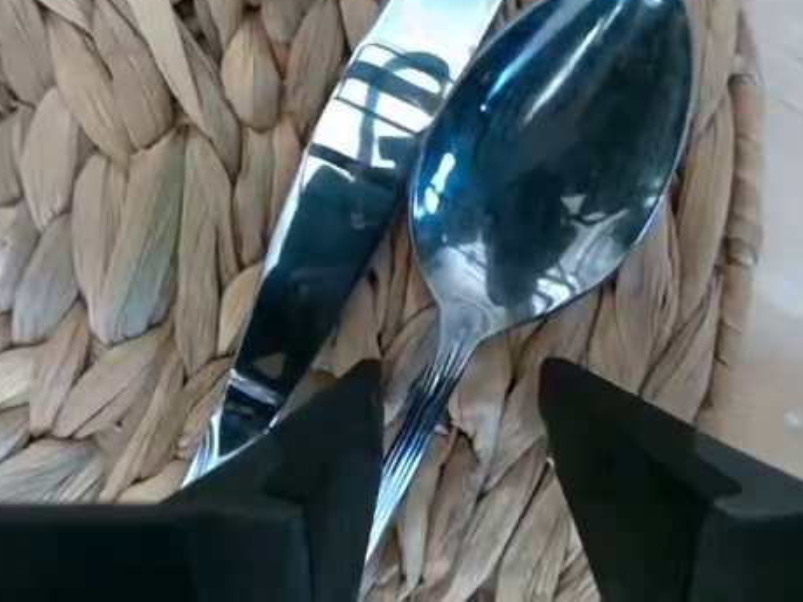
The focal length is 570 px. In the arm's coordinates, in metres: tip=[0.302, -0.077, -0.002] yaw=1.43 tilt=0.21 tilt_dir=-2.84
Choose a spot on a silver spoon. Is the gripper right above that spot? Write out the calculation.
Silver spoon: at (550, 140)
Where the gripper would land: (474, 383)
Gap right in the image ~ 0.012 m
Gap up in the image ~ 0.045 m
Image right, in the arm's axes = (cos(yaw), sin(yaw)) = (cos(1.43), sin(1.43)) = (0.140, 0.990)
Image up, in the arm's axes = (-sin(yaw), cos(yaw)) = (-0.990, 0.140)
Move = gap right * image right + gap up * image up = 0.012 * (0.140, 0.990) + 0.045 * (-0.990, 0.140) = (-0.043, 0.018) m
Goal = tip + move = (0.302, -0.077) + (-0.043, 0.018) = (0.259, -0.059) m
Distance to move = sqrt((-0.043)**2 + 0.018**2) = 0.047 m
Lined up (within 0.02 m)? 0.047 >= 0.02, so no
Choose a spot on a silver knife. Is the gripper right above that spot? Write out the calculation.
Silver knife: at (329, 210)
Where the gripper would land: (474, 383)
Gap right in the image ~ -0.027 m
Gap up in the image ~ 0.034 m
Image right, in the arm's axes = (cos(yaw), sin(yaw)) = (cos(1.43), sin(1.43)) = (0.140, 0.990)
Image up, in the arm's axes = (-sin(yaw), cos(yaw)) = (-0.990, 0.140)
Move = gap right * image right + gap up * image up = -0.027 * (0.140, 0.990) + 0.034 * (-0.990, 0.140) = (-0.037, -0.022) m
Goal = tip + move = (0.302, -0.077) + (-0.037, -0.022) = (0.265, -0.099) m
Distance to move = sqrt((-0.037)**2 + (-0.022)**2) = 0.043 m
Lined up (within 0.02 m)? 0.043 >= 0.02, so no
